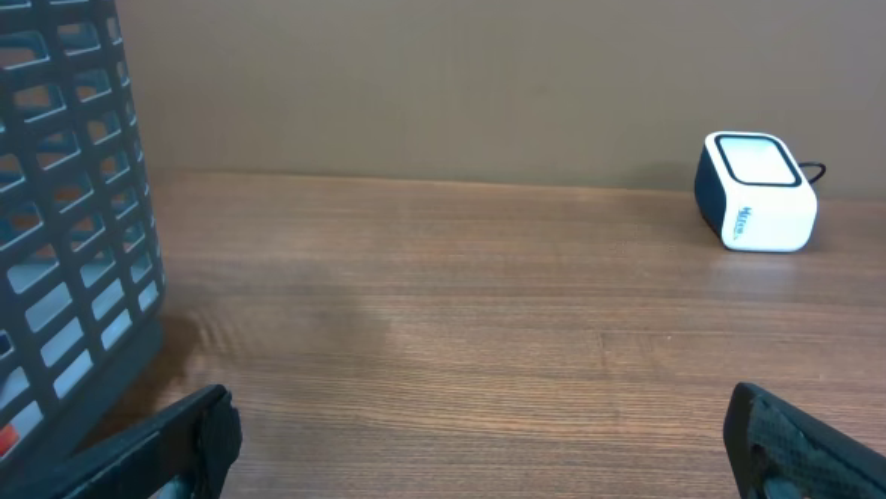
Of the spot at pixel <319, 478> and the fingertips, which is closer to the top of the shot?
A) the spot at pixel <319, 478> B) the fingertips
B)
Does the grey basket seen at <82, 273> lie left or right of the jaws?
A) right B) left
B)
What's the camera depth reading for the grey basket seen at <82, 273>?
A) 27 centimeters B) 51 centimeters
A)
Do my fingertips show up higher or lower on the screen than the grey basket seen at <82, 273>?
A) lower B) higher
A)
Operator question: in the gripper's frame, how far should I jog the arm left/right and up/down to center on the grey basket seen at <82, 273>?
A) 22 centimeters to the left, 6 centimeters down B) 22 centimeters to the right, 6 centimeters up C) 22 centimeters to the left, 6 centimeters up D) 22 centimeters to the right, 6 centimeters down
A)
